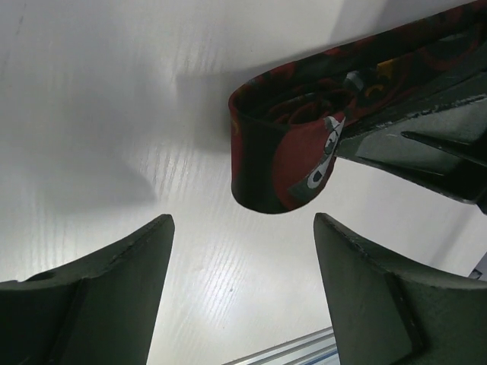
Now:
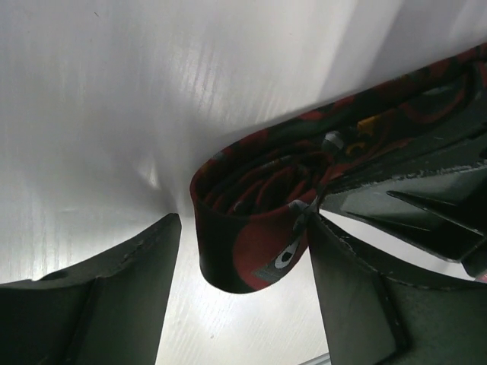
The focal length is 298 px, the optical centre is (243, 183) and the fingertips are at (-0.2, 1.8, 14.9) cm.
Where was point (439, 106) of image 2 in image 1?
[454, 52]
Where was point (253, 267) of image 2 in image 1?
[287, 183]
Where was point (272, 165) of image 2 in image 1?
[298, 100]
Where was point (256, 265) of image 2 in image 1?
[290, 181]
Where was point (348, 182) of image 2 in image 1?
[362, 126]
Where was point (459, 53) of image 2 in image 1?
[473, 1]
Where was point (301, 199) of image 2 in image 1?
[333, 116]
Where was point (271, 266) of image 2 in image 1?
[304, 184]
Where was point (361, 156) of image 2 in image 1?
[379, 101]
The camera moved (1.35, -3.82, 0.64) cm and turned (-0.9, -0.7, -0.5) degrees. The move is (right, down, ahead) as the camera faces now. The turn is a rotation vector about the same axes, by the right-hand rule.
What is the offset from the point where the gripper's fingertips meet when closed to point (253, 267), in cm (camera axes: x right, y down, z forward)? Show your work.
In image 1: (287, 183)
Lens distortion: small
Without the rotation = (287, 183) rotated by (0.9, 0.7, 0.5) degrees = (291, 179)
Parallax in y = 179 - 267 = -88 px
Pixels from centre = 179 - 183 = -4 px
Depth = (focal length * move down - pixels from centre * move ahead) / parallax = (298 * (-3.82) - (-4) * 0.64) / (-88) = (-1138.36 - (-2.56)) / (-88) = -1135.8 / (-88) = 12.9 cm
Right of the camera = (x - centre x) * depth / focal length = (253 - 243) * 12.9 / 298 = 0.4 cm
Down from the camera = (y - centre y) * depth / focal length = (267 - 183) * 12.9 / 298 = 3.6 cm
Offset = (right, down, depth) - fingertips = (0.4, 3.6, 12.9) - (-0.2, 1.8, 14.9) = (0.6, 1.8, -2.0) cm
Between the fingers? maybe
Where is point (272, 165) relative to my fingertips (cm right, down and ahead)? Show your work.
In image 1: (298, 100)
Lens distortion: small
Without the rotation = (298, 100) rotated by (0.9, 0.7, 0.5) degrees = (303, 95)
Parallax in y = 95 - 165 = -70 px
Pixels from centre = 95 - 183 = -88 px
Depth = (focal length * move down - pixels from centre * move ahead) / parallax = (298 * (-3.82) - (-88) * 0.64) / (-70) = (-1138.36 - (-56.32)) / (-70) = -1082.04 / (-70) = 15.5 cm
Right of the camera = (x - centre x) * depth / focal length = (272 - 243) * 15.5 / 298 = 1.5 cm
Down from the camera = (y - centre y) * depth / focal length = (165 - 183) * 15.5 / 298 = -0.9 cm
Offset = (right, down, depth) - fingertips = (1.5, -0.9, 15.5) - (-0.2, 1.8, 14.9) = (1.7, -2.7, 0.6) cm
Between the fingers? no
